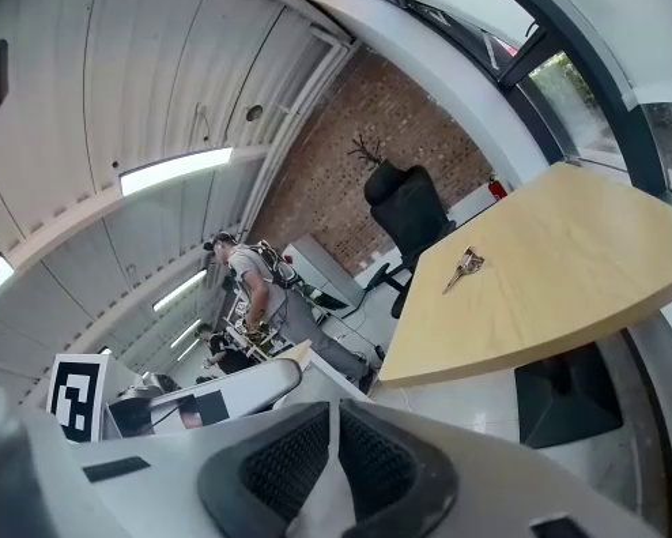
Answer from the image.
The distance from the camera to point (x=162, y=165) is 1.37 m.
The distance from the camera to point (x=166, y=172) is 1.46 m.
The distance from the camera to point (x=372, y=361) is 1.85 m.
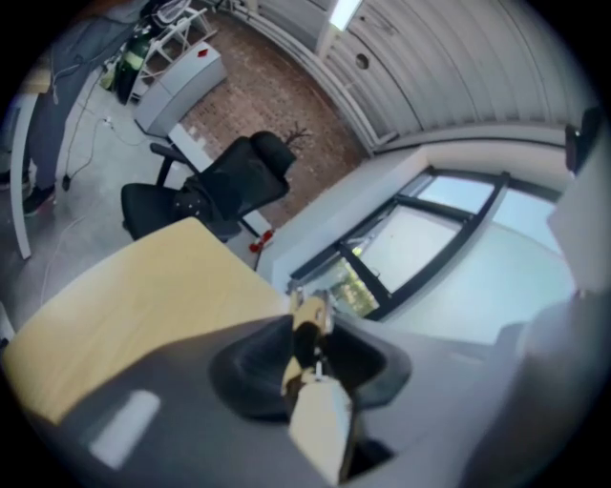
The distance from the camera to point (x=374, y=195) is 1.42 m.
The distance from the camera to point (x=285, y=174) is 0.82 m.
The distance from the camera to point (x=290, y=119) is 1.87 m.
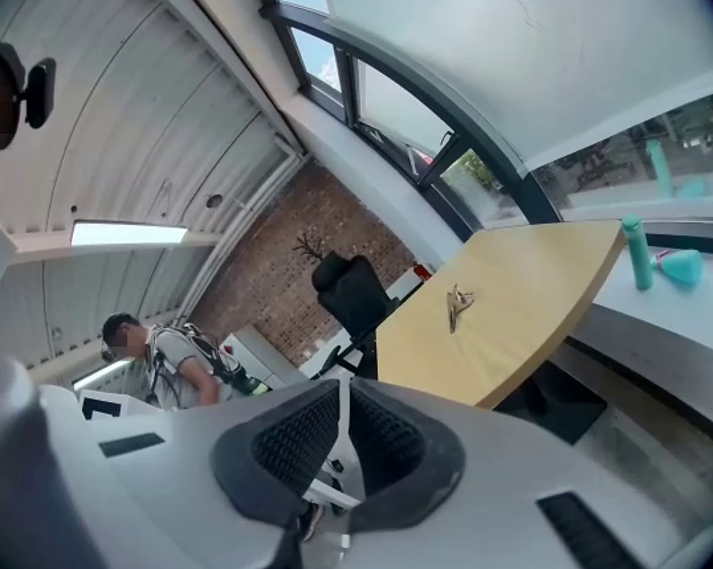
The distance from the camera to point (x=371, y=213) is 2.81 m.
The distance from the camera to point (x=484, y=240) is 0.64 m.
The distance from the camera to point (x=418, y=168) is 1.54 m.
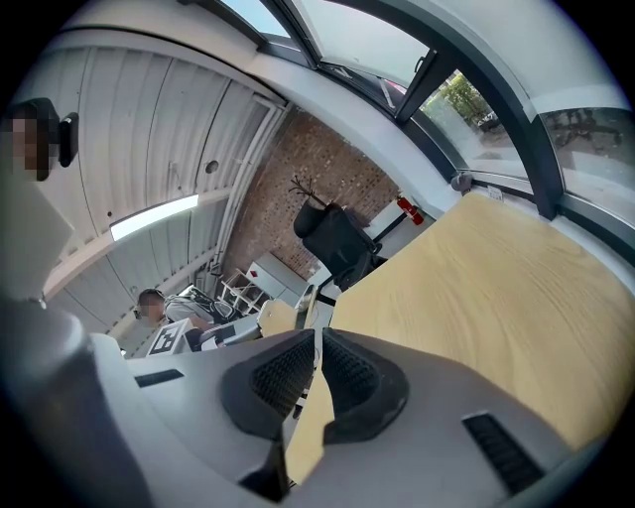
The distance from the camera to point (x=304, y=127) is 2.00 m.
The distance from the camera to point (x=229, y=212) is 2.65 m.
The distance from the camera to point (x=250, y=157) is 2.05 m.
